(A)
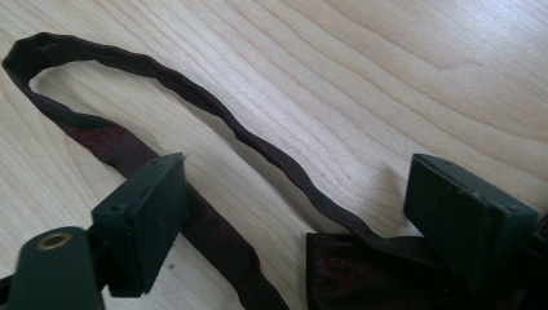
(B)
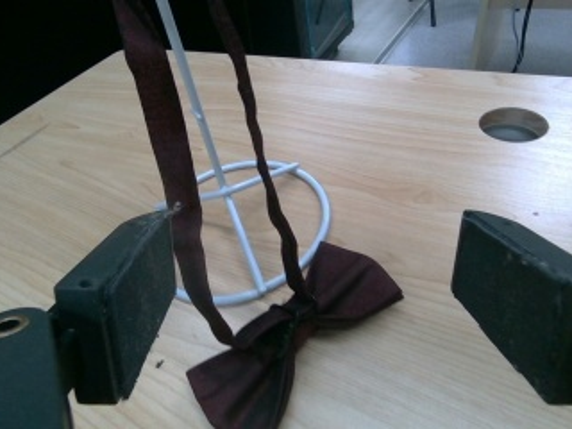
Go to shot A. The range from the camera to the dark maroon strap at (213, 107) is 111 mm.
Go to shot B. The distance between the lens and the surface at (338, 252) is 229 mm.
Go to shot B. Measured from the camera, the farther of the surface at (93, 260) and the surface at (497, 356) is the surface at (497, 356).
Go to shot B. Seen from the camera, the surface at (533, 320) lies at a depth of 73 mm.
